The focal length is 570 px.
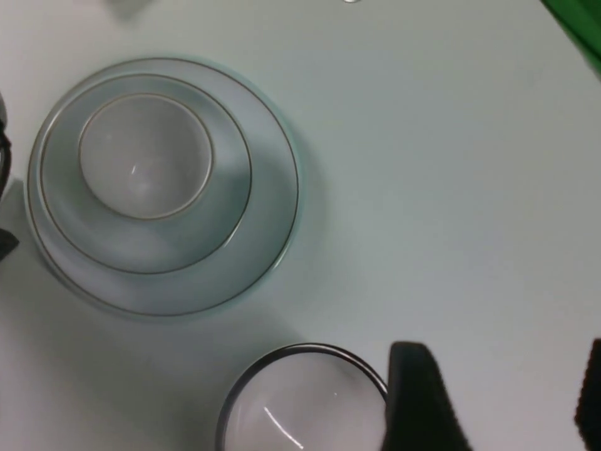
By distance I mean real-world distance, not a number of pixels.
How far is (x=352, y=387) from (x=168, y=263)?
0.459ft

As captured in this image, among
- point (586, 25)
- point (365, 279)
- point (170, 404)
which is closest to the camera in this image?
point (170, 404)

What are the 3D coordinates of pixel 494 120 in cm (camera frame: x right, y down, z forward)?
(15.3, -8.3, 45.1)

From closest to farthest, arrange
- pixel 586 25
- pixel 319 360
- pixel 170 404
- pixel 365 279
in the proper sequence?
pixel 319 360
pixel 170 404
pixel 365 279
pixel 586 25

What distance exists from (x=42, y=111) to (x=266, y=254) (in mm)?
183

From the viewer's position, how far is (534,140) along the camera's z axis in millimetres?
454

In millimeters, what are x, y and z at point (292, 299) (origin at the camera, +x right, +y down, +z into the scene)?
(-6, 53, 405)

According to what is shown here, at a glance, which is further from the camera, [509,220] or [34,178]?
[509,220]

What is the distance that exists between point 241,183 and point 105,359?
0.490ft

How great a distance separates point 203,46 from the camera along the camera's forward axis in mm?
421

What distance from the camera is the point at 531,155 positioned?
452mm

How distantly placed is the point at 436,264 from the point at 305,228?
4.05 inches

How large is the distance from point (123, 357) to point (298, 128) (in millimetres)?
204

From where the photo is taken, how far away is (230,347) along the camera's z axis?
393 mm

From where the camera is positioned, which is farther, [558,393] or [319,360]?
[558,393]

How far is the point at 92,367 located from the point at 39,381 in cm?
3.4

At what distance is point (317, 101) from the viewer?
43.0 cm

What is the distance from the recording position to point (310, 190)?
419mm

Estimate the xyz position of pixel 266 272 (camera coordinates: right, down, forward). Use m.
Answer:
(-0.024, 0.033, 0.398)

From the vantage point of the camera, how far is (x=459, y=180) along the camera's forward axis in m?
0.439

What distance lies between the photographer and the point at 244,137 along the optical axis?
0.365 m

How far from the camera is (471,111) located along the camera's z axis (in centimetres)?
44.9

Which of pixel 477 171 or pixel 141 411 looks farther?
pixel 477 171
